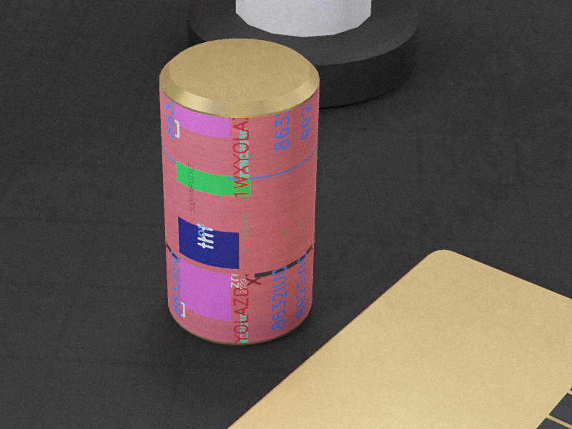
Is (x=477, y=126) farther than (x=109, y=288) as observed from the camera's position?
Yes

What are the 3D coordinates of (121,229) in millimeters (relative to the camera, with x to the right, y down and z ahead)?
(-83, 8, 656)

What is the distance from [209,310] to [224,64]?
0.107m

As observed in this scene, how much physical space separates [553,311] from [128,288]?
19.6 cm

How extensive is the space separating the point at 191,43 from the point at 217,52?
0.798 ft

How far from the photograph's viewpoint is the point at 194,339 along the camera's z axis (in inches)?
22.94

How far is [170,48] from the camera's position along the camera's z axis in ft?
2.724

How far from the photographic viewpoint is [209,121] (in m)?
0.515

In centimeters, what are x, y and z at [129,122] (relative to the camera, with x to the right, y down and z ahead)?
(-8.9, -5.3, 74.9)

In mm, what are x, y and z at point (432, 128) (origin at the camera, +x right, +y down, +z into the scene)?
(84, -49, 749)

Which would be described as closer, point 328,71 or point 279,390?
point 279,390

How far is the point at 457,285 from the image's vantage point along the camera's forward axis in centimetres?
60.0

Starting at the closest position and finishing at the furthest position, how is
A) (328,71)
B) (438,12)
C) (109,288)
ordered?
(109,288), (328,71), (438,12)

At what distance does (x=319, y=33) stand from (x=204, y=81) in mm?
251

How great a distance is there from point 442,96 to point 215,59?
0.877 ft

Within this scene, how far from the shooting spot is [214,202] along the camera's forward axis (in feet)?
1.757

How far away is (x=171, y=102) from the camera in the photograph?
0.524m

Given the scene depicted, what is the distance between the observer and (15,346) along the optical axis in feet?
1.892

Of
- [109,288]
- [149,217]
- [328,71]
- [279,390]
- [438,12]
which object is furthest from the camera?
[438,12]

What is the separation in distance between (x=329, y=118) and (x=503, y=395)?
10.40 inches

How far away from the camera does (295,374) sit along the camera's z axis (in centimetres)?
54.5

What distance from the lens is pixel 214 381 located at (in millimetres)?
559
